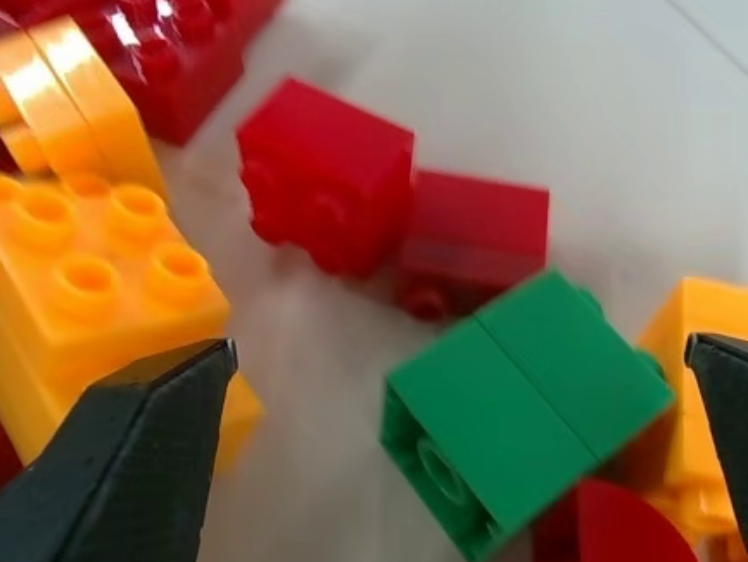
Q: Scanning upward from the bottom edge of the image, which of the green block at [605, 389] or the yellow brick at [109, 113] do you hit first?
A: the green block
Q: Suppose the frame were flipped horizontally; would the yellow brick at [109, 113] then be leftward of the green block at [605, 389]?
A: no
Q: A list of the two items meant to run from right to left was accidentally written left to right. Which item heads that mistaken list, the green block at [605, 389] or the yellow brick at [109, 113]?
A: the yellow brick
